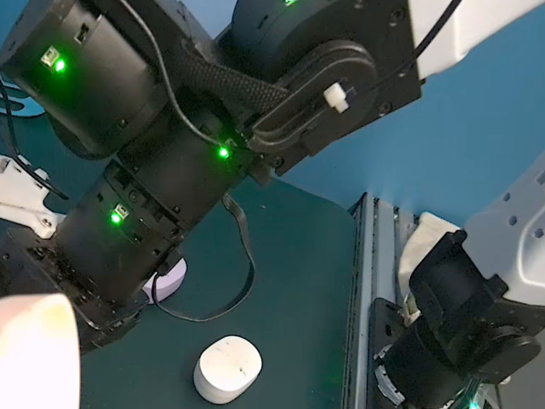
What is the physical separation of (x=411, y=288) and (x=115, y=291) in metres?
0.278

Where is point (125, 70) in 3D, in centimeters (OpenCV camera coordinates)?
(-6.0, -5.0, 19.3)

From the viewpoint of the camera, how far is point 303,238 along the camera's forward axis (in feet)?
1.959

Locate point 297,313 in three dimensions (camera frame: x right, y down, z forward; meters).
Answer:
(0.021, 0.106, 0.494)

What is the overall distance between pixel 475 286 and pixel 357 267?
0.748 ft

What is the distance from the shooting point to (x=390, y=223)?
703mm

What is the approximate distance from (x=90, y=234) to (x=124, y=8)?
9.7 cm

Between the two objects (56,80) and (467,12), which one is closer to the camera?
(56,80)

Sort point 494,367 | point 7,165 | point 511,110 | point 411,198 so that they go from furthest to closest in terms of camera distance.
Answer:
point 411,198, point 511,110, point 494,367, point 7,165

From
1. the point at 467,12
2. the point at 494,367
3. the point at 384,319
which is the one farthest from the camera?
the point at 384,319

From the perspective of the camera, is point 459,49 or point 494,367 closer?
point 459,49

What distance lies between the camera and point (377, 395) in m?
0.444

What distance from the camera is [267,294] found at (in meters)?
0.496

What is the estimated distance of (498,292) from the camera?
365 mm

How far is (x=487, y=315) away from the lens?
37.3 centimetres

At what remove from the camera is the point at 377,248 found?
25.32 inches

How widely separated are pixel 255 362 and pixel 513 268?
0.186 m

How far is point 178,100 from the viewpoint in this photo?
0.214m

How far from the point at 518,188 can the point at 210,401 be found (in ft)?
0.852

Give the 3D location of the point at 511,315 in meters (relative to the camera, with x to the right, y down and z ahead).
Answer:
(0.159, 0.075, 0.376)

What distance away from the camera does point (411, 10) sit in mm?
212

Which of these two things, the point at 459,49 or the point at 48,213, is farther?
the point at 48,213
